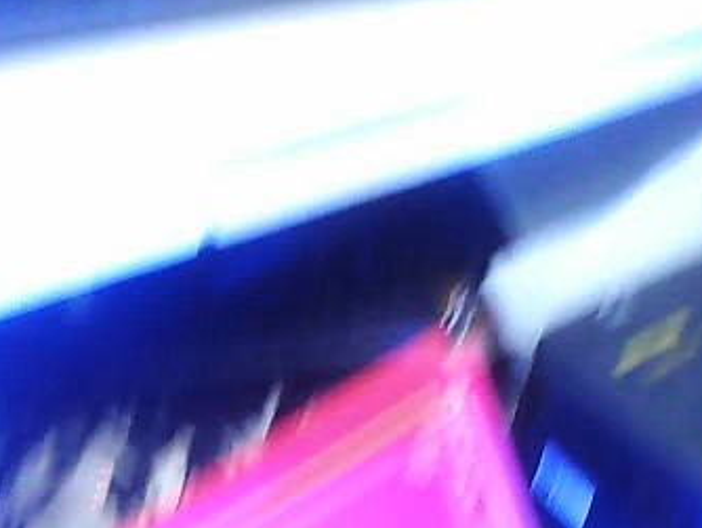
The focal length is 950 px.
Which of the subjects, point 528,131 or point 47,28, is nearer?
point 47,28

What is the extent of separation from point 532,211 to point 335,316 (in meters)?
0.177

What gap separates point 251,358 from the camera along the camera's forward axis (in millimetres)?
757

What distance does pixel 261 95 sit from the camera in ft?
1.445

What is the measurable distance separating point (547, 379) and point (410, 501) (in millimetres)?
154

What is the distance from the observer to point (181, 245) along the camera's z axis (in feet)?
1.559

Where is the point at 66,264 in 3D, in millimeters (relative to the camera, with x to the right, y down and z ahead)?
(-128, 1, 443)

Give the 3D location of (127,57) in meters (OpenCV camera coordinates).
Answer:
(-0.095, -0.087, 0.424)

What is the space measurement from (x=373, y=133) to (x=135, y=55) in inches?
5.02

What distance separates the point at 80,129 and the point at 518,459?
0.422m

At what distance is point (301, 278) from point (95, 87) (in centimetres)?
35.8

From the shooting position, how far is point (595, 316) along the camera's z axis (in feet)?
2.219

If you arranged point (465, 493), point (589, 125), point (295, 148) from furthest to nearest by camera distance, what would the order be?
1. point (589, 125)
2. point (465, 493)
3. point (295, 148)

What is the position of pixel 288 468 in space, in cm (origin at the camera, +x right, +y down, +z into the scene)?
(-3.3, 10.8, 50.1)

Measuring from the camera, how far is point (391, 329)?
763 mm

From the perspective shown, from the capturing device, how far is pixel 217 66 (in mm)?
425

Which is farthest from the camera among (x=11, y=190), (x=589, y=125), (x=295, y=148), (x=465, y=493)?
(x=589, y=125)

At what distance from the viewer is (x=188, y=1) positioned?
45.2cm

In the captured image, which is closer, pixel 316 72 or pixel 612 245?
pixel 316 72

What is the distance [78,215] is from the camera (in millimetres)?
430

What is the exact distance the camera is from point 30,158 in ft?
1.306

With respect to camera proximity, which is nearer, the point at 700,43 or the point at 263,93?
the point at 263,93

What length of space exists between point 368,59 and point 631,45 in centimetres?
20.1
